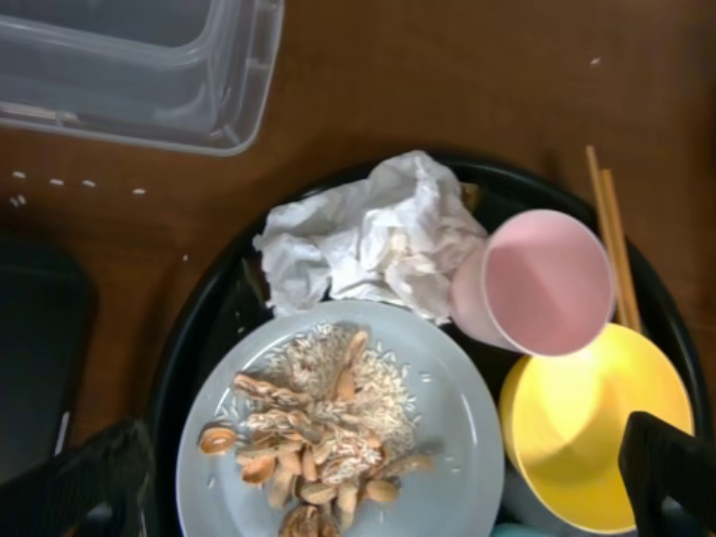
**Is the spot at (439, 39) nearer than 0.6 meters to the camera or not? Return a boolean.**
True

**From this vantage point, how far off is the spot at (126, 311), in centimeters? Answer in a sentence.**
The spot at (126, 311) appears at a camera distance of 29.4 centimeters.

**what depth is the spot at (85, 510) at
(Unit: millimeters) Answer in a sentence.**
The spot at (85, 510) lies at roughly 78 millimeters from the camera.

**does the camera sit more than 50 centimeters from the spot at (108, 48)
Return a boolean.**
False

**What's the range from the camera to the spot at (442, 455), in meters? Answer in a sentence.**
From the lens, the spot at (442, 455) is about 0.300 meters away.

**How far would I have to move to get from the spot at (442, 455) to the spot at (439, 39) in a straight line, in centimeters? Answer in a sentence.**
The vector from the spot at (442, 455) to the spot at (439, 39) has a length of 29.9 centimeters.

